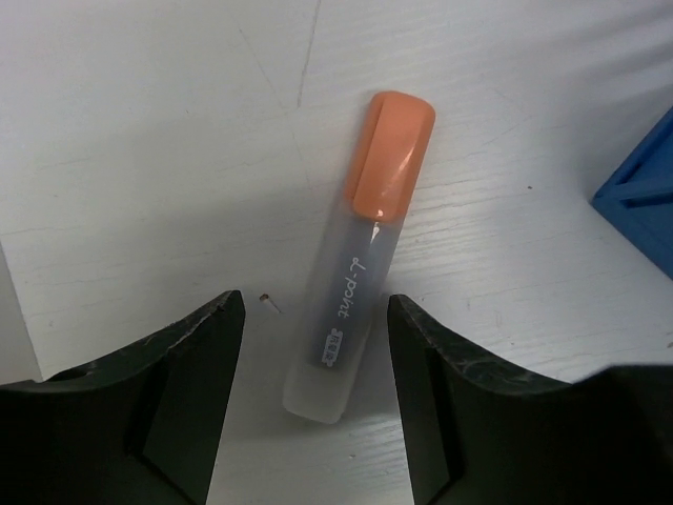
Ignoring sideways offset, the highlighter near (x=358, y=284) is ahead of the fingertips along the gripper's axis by 0.6 centimetres.
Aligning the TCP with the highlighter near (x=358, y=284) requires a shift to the right.
